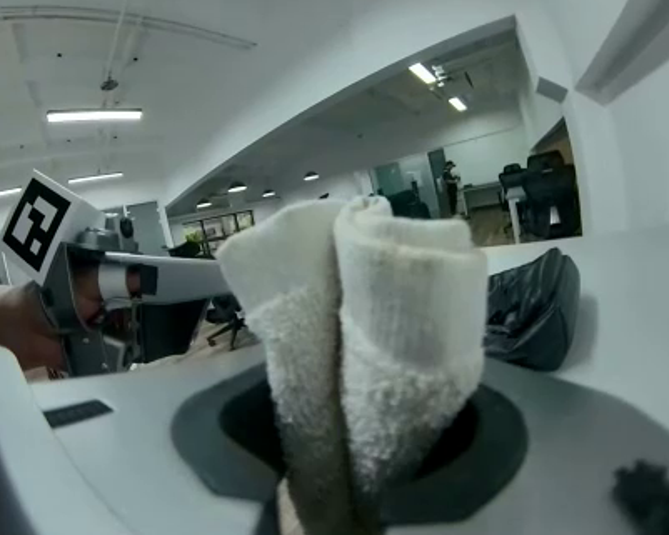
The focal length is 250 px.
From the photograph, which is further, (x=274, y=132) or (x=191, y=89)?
(x=191, y=89)

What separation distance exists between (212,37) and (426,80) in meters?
3.336

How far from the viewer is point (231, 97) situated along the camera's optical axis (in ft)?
10.092

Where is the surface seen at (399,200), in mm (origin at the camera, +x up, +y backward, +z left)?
(666, -2427, -661)

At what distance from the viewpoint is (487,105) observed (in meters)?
4.279

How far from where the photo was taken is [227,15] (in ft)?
5.998

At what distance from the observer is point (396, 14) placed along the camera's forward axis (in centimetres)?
138.2

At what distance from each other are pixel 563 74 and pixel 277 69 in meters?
2.864

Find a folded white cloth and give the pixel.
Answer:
(381,319)

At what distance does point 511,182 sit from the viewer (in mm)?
3397

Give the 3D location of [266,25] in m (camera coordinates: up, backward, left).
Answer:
(2.842, -2.133, 0.916)

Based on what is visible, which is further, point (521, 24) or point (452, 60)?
point (452, 60)

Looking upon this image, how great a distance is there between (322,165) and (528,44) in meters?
4.942

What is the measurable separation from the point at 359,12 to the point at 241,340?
3393mm

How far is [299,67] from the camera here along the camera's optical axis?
2180 millimetres

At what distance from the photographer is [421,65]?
9.136ft

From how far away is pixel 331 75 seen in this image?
1983 mm

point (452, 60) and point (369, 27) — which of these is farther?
point (452, 60)
